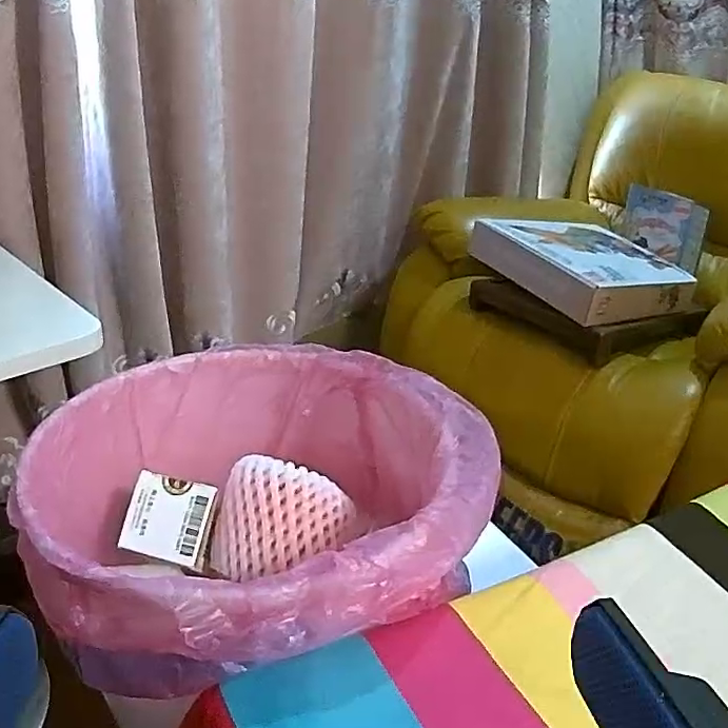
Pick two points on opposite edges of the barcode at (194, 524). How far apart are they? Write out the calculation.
Real span ≈ 4.0 cm
Edge pixels: (184, 559), (203, 494)
Span in pixels = √((203 - 184)² + (559 - 494)²) = 68 px
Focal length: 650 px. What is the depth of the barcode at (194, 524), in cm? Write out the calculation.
Distance = focal length × real span / span in pixels = 650 × 4.0 / 68 = 38.2 cm
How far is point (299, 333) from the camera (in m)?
1.438
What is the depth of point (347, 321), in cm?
152.0
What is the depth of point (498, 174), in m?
1.524
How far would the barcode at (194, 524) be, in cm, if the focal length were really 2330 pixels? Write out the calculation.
Distance = focal length × real span / span in pixels = 2330 × 4.0 / 68 = 137.1 cm
